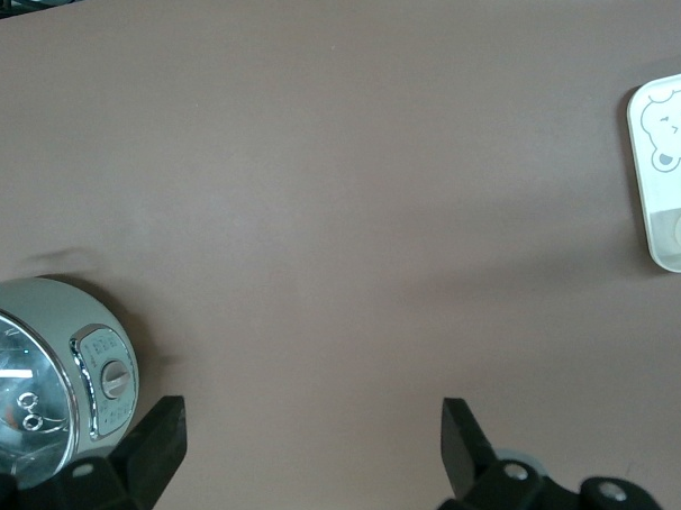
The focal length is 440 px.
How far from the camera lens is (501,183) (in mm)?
510

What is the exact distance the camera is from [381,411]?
542 millimetres

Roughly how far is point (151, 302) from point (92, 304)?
0.213ft

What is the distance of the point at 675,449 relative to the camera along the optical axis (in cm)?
52.8

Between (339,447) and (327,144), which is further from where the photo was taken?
(339,447)

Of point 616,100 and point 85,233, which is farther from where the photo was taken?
point 85,233

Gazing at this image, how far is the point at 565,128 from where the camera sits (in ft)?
1.64

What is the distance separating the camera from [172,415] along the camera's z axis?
14.0cm

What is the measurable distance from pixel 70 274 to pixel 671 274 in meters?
0.73

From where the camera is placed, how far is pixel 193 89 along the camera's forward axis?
51.7 centimetres

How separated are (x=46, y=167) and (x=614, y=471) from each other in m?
0.80

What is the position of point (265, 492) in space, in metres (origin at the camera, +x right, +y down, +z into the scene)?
(-0.097, 0.309, 0.561)

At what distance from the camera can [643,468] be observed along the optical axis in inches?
20.96

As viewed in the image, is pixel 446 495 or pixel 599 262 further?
pixel 446 495

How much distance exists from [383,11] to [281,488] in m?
0.60

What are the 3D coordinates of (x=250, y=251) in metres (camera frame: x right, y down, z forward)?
(-0.110, -0.005, 0.532)

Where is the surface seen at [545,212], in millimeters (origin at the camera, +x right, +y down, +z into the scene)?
(241, -49, 510)

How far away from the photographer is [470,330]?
52.7 centimetres

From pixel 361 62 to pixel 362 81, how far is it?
0.071 ft

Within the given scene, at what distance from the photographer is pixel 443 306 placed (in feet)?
1.73

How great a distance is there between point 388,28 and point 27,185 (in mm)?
479
